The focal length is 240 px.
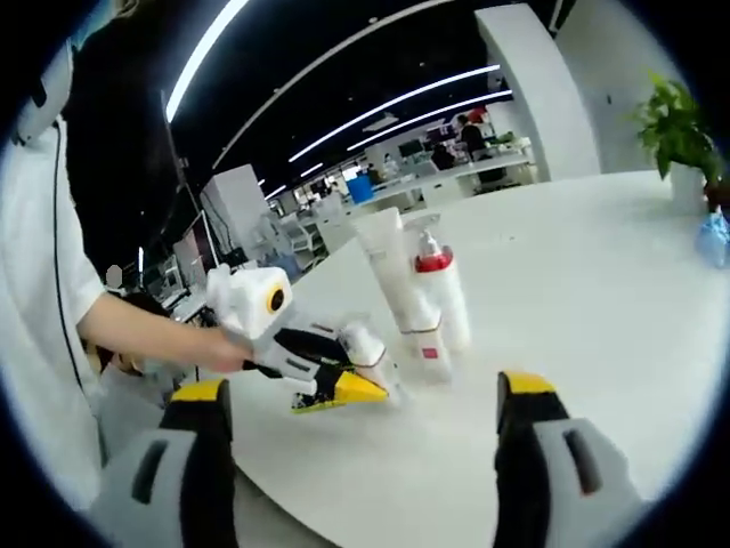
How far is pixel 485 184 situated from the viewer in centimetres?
277.0

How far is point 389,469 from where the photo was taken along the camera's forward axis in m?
0.160

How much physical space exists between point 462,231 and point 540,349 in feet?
1.597

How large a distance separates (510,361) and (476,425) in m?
0.085

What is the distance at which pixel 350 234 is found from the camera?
301.8 centimetres

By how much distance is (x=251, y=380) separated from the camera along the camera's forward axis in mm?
374

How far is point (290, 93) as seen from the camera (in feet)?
8.691

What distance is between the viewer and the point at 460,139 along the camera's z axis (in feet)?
11.467

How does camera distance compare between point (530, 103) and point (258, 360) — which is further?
point (530, 103)

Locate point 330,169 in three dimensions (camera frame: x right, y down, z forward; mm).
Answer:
(-770, -2408, 5205)

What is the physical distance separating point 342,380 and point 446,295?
130 mm

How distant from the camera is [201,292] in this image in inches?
28.88

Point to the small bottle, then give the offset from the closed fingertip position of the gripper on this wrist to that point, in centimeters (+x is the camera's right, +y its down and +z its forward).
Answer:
(363, 346), offset (-1.1, 0.6, 6.2)

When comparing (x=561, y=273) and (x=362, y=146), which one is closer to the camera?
(x=561, y=273)

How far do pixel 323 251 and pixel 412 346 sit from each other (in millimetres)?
3527

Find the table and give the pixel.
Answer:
(593, 274)

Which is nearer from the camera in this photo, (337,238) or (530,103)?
(530,103)

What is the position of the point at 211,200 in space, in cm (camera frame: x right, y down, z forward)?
(-312.9, -148.7, 406.0)

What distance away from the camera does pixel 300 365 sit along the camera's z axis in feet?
0.678
